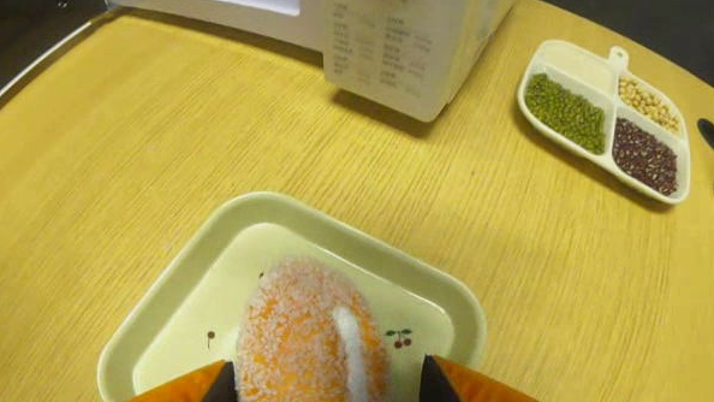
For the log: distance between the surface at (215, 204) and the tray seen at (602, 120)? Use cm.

About 27 cm.

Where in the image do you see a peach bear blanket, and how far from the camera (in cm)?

There isn't a peach bear blanket in this view.

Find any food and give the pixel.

(310, 379)

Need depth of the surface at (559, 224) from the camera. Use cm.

About 20 cm.

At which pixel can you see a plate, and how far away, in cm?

(182, 301), 17 cm

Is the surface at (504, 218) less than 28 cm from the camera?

Yes.

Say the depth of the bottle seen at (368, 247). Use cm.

I don't see a bottle.

